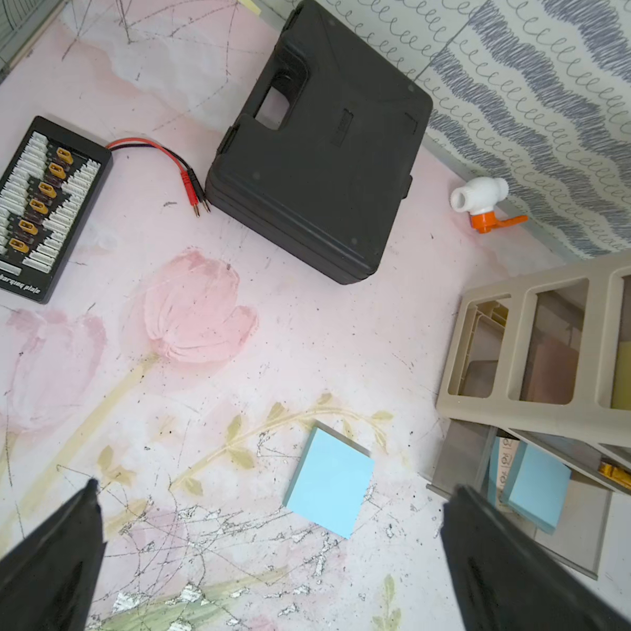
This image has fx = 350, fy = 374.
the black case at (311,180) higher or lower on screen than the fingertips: higher
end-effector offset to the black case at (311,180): right 3.5 cm, then up 3.6 cm, then forward 29.0 cm
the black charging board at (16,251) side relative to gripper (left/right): left
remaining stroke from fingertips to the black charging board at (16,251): 22.2 cm
